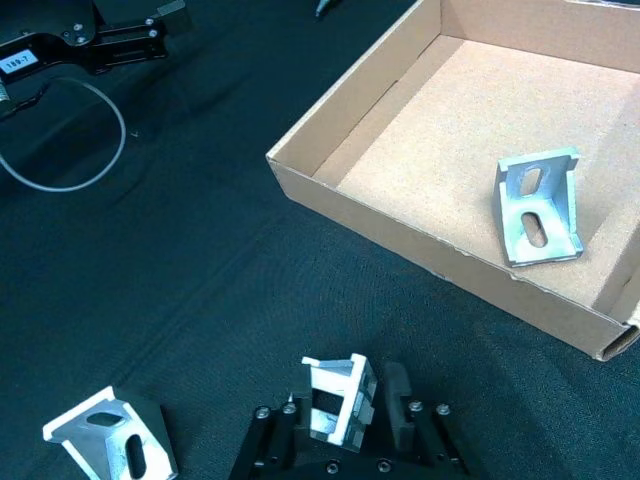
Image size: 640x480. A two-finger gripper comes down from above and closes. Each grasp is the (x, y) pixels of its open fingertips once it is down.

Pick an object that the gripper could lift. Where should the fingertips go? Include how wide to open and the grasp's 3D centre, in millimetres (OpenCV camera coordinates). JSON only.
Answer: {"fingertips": [[479, 228], [595, 213]], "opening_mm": 57, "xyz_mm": [113, -10, 205]}

